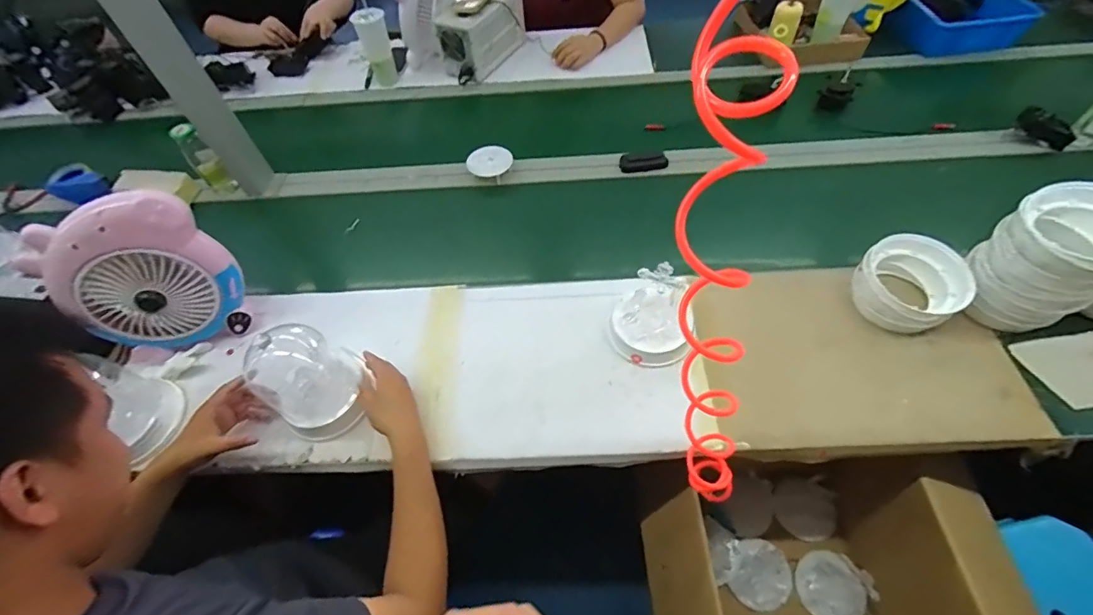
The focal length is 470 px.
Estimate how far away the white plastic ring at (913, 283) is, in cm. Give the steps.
Opposite edges: (851, 285), (976, 285)
Real size ≈ 21.4 cm
Apparent size = 976 - 851 = 125 px
Depth = focal length × real size / apparent size = 470 × 21.4 / 125 = 80.5 cm
